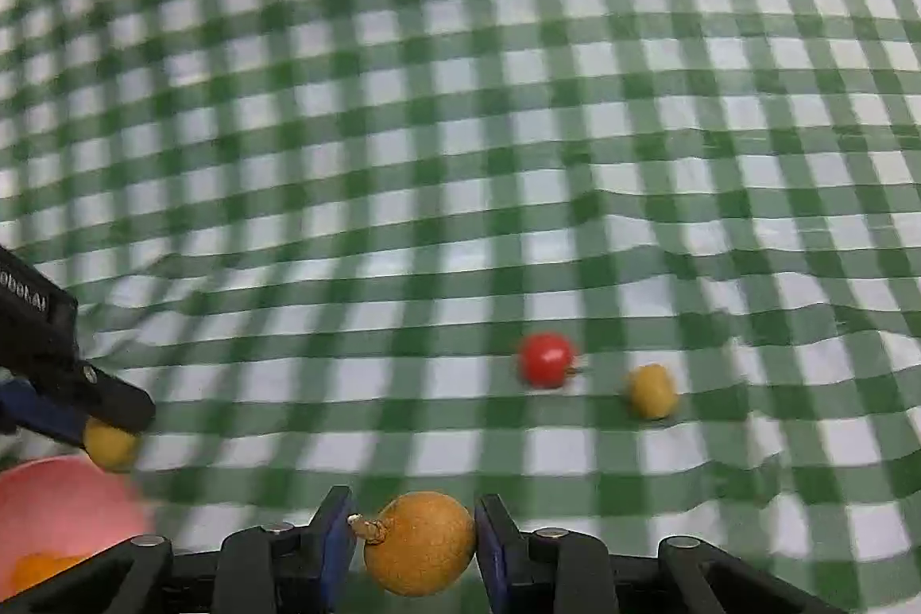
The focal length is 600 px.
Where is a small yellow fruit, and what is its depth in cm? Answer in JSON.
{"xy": [654, 391], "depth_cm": 29.6}
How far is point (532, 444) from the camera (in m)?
0.306
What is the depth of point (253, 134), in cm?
50.0
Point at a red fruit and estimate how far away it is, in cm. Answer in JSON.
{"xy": [547, 359], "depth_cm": 32.4}
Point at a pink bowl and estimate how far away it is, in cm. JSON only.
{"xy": [26, 509], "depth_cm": 31.5}
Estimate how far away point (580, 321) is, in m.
0.363
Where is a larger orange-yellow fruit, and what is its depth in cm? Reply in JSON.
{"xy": [421, 542], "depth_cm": 12.4}
